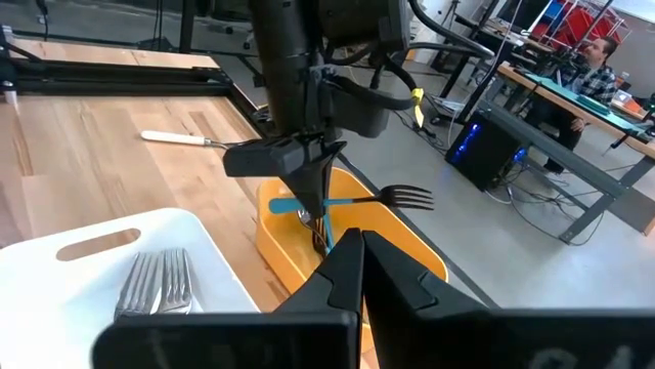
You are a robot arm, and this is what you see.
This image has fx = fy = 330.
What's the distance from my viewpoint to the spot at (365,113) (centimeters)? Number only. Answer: 28
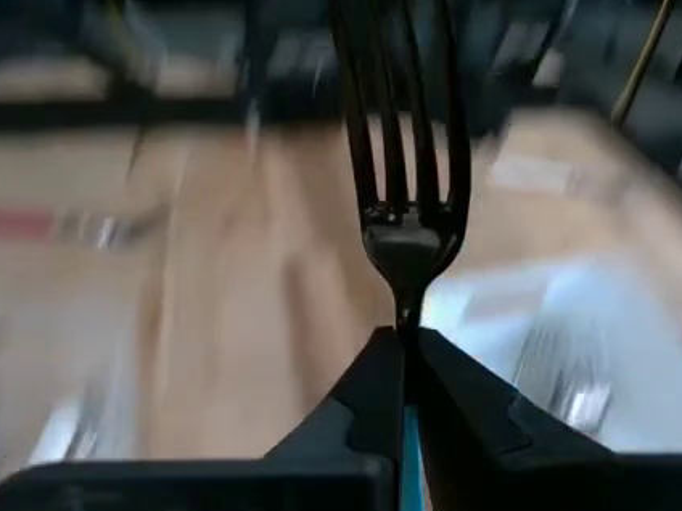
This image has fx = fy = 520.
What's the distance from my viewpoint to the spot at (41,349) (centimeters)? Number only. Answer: 35
